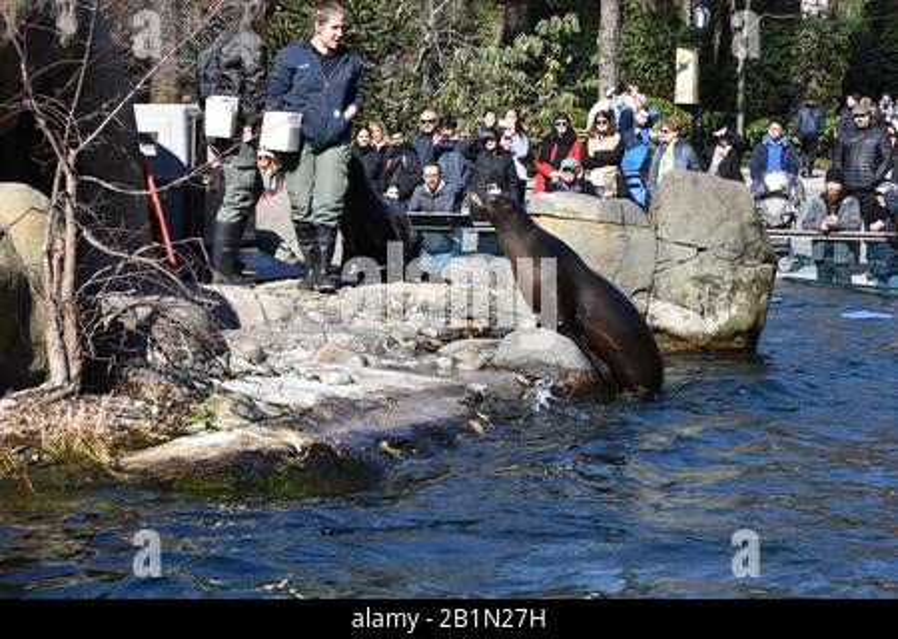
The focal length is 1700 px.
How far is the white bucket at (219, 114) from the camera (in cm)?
1159.4
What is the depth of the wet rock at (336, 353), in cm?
1034.4
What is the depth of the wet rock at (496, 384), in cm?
1040.6
